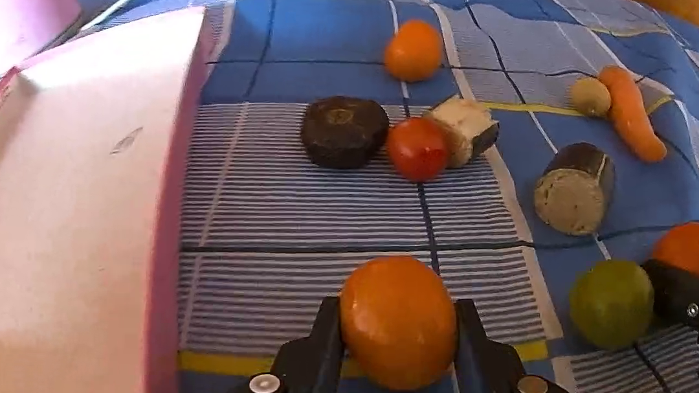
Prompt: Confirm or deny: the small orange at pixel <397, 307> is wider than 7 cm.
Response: No.

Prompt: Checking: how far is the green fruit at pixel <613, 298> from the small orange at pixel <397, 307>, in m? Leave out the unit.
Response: 0.08

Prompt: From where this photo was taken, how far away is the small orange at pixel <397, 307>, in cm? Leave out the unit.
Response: 10

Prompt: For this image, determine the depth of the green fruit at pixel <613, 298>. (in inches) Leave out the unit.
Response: 5

